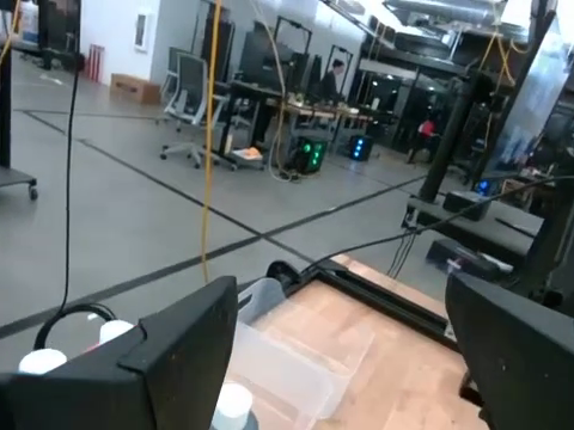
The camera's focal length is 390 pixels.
pixel (184, 90) distance to camera = 4.22 metres
viewer distance to pixel (132, 179) = 3.56 metres
camera range to pixel (301, 22) = 5.61 metres
range pixel (148, 196) to pixel (301, 22) = 3.77 metres
closer to viewer pixel (450, 28) vs pixel (257, 374) = pixel (257, 374)
